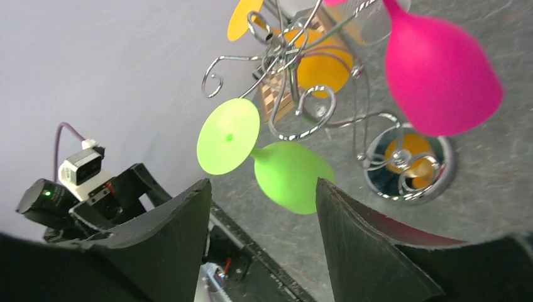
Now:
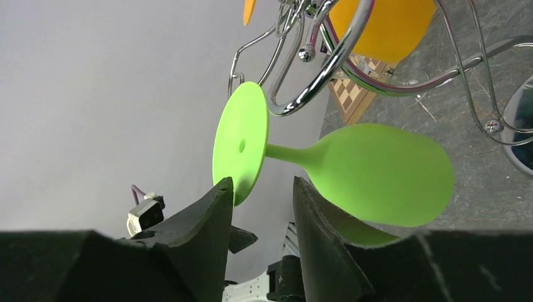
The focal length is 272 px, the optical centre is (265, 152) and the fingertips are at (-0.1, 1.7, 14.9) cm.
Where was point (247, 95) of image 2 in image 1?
[242, 107]
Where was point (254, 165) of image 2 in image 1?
[238, 157]
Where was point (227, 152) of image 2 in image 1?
[214, 137]
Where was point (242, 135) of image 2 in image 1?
[230, 130]
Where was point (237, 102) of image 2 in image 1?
[231, 108]
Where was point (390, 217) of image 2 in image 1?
[295, 205]
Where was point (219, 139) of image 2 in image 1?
[208, 126]
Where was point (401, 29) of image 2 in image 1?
[329, 81]
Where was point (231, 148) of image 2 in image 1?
[219, 136]
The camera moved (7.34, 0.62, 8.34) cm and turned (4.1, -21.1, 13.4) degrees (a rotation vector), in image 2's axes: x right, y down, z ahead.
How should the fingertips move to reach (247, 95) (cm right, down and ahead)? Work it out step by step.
Same point in image 1: (242, 107)
Lens distortion: small
Without the rotation = (242, 107) rotated by (-4.1, 21.1, -13.4) degrees = (335, 120)
Shift in x = 335 - 247 = 88 px
Pixels from centre = 335 - 265 = 70 px
Depth = (focal length × move right - pixels from centre × move ahead) / shift = (272 × 7.34 - 70 × 8.34) / 88 = (1996.48 - 583.8) / 88 = 1412.68 / 88 = 16.1 cm
Right of the camera = (x - centre x) × depth / focal length = (247 - 265) × 16.1 / 272 = -1.1 cm
Down from the camera = (y - centre y) × depth / focal length = (95 - 152) × 16.1 / 272 = -3.4 cm
Offset = (right, down, depth) - fingertips = (-1.1, -3.4, 16.1) - (-0.1, 1.7, 14.9) = (-1.0, -5.1, 1.2) cm
Between the fingers? no
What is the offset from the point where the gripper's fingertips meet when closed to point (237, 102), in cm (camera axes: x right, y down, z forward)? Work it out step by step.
Same point in image 1: (231, 108)
Lens distortion: small
Without the rotation = (231, 108) rotated by (-4.1, 21.1, -13.4) degrees = (324, 125)
Shift in x = 324 - 237 = 87 px
Pixels from centre = 324 - 265 = 59 px
Depth = (focal length × move right - pixels from centre × move ahead) / shift = (272 × 7.34 - 59 × 8.34) / 87 = (1996.48 - 492.06) / 87 = 1504.42 / 87 = 17.3 cm
Right of the camera = (x - centre x) × depth / focal length = (237 - 265) × 17.3 / 272 = -1.8 cm
Down from the camera = (y - centre y) × depth / focal length = (102 - 152) × 17.3 / 272 = -3.2 cm
Offset = (right, down, depth) - fingertips = (-1.8, -3.2, 17.3) - (-0.1, 1.7, 14.9) = (-1.7, -4.9, 2.4) cm
Between the fingers? no
